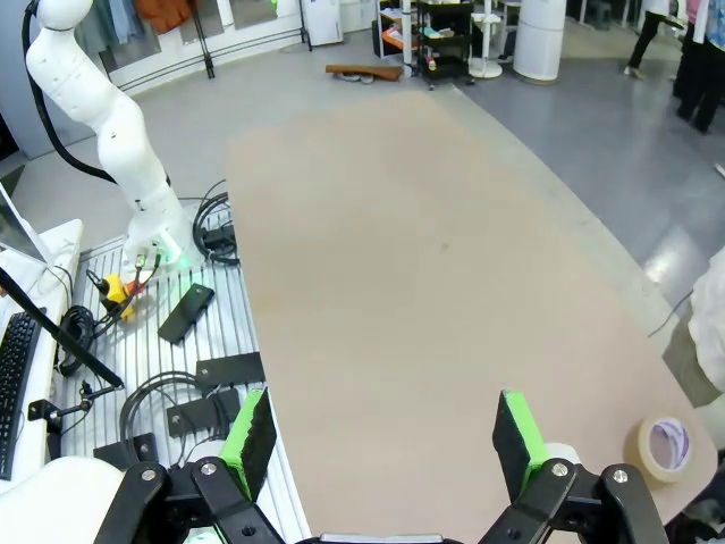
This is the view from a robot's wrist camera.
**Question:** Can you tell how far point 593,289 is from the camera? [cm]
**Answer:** I'd say 64.3 centimetres.

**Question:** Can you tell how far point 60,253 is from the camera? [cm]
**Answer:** I'd say 93.5 centimetres.

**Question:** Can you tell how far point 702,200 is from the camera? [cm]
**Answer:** I'd say 200.4 centimetres.

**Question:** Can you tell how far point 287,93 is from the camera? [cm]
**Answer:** I'd say 301.2 centimetres.

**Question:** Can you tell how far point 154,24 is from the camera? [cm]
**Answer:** I'd say 299.4 centimetres.

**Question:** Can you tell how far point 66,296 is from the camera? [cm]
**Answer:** I'd say 86.1 centimetres.

